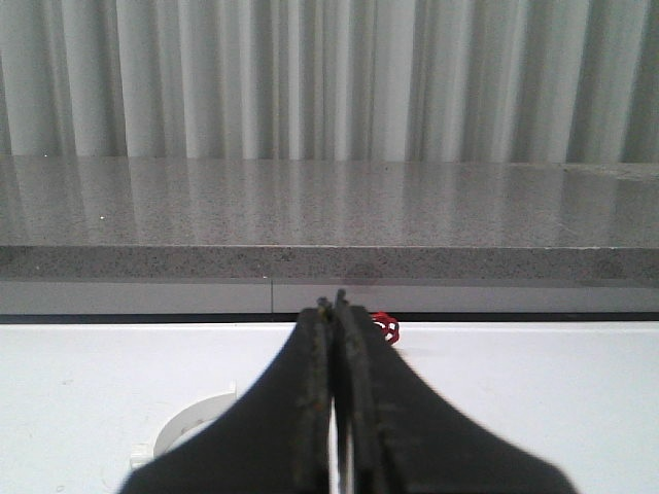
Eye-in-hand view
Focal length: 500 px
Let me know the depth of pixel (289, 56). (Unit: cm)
~109.3cm

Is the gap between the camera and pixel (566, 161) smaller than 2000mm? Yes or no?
yes

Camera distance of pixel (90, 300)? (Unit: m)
~0.607m

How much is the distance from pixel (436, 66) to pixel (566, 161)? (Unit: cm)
~38.3cm

